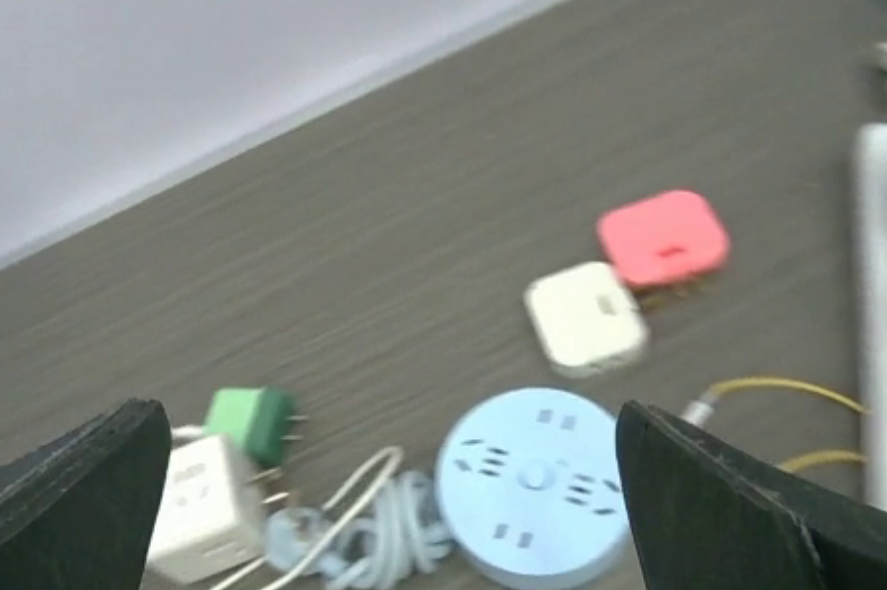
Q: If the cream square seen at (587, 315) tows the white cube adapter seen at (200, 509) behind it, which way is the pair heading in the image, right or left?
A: right
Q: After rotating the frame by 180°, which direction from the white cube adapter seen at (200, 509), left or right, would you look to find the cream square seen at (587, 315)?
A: left
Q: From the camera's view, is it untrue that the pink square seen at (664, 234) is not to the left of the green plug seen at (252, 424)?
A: no
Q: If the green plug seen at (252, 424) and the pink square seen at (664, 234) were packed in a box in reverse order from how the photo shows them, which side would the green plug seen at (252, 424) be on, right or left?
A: right
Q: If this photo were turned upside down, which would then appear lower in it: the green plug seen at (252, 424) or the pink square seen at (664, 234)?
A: the pink square
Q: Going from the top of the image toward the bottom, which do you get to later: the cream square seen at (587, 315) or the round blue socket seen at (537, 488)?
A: the round blue socket
